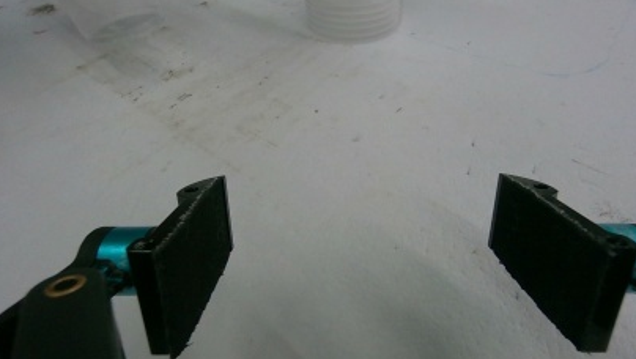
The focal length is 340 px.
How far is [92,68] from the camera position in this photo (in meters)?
0.242

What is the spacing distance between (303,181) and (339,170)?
1.7cm

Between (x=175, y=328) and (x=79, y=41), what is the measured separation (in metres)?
0.294

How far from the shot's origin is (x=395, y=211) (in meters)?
0.140

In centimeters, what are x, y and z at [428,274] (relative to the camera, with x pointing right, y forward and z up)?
(4.0, 12.1, -3.4)

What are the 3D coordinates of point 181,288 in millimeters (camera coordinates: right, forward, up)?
(-28, 71, -23)

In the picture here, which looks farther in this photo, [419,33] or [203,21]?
[203,21]

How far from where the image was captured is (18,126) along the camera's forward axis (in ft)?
0.663

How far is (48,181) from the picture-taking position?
6.66 inches

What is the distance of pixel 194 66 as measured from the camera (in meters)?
0.232

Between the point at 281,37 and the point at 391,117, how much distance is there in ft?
0.391

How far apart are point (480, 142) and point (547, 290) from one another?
10.0cm

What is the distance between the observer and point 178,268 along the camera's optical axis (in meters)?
0.070

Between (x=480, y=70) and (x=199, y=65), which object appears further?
(x=199, y=65)

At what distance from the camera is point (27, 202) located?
16.1 cm

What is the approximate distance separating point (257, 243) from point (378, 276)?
0.159ft

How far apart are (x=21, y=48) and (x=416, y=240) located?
0.332 metres

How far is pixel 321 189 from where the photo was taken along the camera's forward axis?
5.97 inches

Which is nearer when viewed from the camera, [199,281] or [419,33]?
[199,281]

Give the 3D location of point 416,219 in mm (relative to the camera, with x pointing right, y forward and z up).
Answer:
(40, 137, -16)

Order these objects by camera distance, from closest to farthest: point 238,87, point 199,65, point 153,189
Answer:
point 153,189 < point 238,87 < point 199,65

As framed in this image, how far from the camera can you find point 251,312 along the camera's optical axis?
118 millimetres

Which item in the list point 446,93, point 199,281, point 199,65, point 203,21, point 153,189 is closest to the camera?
point 199,281
